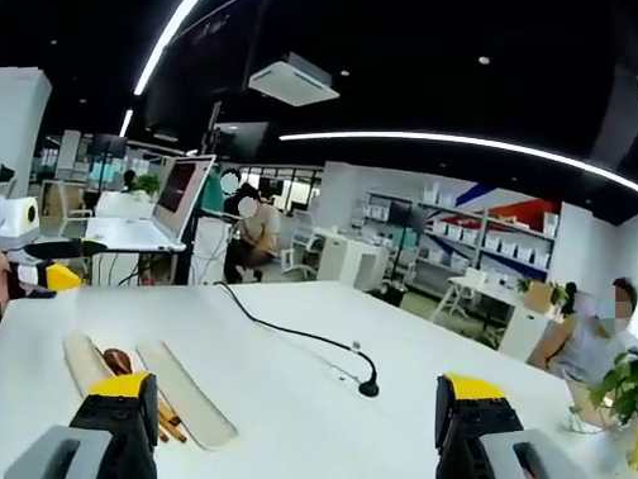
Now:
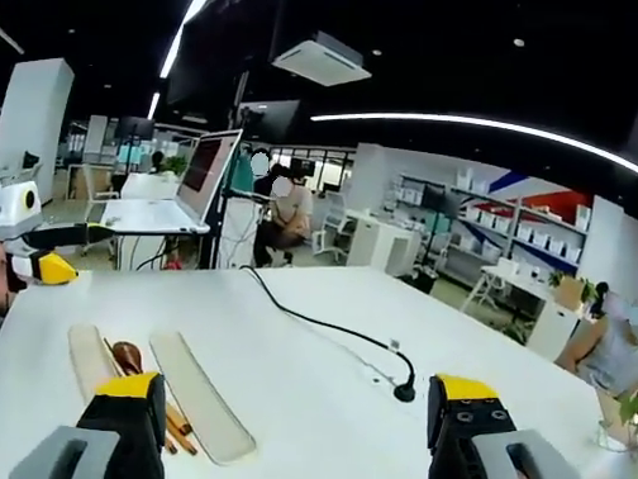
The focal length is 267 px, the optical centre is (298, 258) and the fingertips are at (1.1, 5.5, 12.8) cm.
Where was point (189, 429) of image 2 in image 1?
[178, 420]
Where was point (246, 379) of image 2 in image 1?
[225, 380]
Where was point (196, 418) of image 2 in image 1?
[184, 413]
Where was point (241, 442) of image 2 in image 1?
[225, 431]
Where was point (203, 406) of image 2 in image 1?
[189, 402]
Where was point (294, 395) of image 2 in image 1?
[269, 392]
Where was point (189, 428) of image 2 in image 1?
[178, 420]
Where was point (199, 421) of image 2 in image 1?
[187, 415]
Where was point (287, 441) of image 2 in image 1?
[266, 430]
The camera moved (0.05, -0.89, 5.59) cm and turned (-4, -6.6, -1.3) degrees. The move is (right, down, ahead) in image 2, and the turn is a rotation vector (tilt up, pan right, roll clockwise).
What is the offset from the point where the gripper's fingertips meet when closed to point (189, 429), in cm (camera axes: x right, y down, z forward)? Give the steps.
Same point in image 1: (178, 420)
Lens distortion: large, but it has little effect on this depth
Without the rotation = (178, 420) rotated by (4, 6.6, 1.3) degrees = (214, 387)
Shift in y = 387 - 429 = -42 px
Pixels from centre = 387 - 258 = 129 px
Depth = (focal length * move down - pixels from centre * move ahead) / shift = (267 * (-0.89) - 129 * 5.59) / (-42) = (-237.63 - 721.11) / (-42) = -958.74 / (-42) = 22.8 cm
Right of the camera: about -11.8 cm
Down from the camera: about 18.5 cm
Offset = (right, down, depth) - fingertips = (-11.8, 18.5, 22.8) - (1.1, 5.5, 12.8) = (-12.9, 13.0, 10.0) cm
Would the fingertips close on that exact spot? no
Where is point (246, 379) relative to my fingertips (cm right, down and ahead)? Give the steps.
Same point in image 1: (225, 380)
Lens distortion: too large to triangulate
Depth: about 34.0 cm
Right of the camera: about -7.2 cm
Down from the camera: about 16.9 cm
Offset = (right, down, depth) - fingertips = (-7.2, 16.9, 34.0) - (1.1, 5.5, 12.8) = (-8.3, 11.4, 21.2) cm
Would the fingertips close on that exact spot? no
